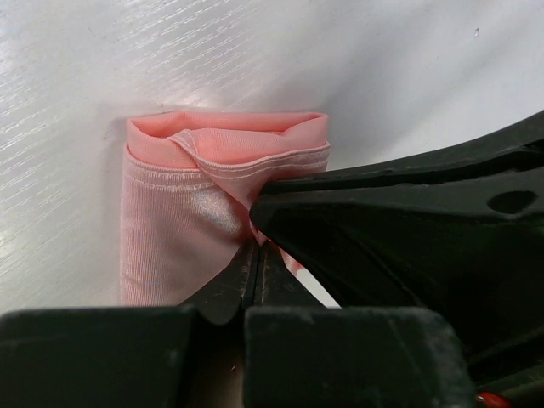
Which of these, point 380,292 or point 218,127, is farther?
point 218,127

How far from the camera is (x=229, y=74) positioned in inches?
4.66

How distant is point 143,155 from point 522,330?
11.6 centimetres

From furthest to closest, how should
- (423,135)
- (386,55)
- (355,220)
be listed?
(423,135), (386,55), (355,220)

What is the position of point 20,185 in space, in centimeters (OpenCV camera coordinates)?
(-7.9, -0.7, 10.2)

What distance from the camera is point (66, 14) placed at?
89 mm

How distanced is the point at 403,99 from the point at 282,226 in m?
0.105

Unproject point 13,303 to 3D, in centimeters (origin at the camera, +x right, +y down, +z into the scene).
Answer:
(-9.4, 3.4, 11.8)

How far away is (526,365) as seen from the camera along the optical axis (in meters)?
0.078

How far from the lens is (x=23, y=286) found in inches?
4.61

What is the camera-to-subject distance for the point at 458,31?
0.546 feet

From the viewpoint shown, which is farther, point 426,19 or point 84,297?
point 426,19

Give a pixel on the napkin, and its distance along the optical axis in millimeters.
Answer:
(187, 221), 126 millimeters

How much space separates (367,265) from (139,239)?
0.082m

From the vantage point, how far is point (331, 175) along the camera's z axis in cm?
12.0

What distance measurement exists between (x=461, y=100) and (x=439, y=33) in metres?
0.050

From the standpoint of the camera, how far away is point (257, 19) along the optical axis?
0.375ft

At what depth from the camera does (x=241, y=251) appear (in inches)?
4.94
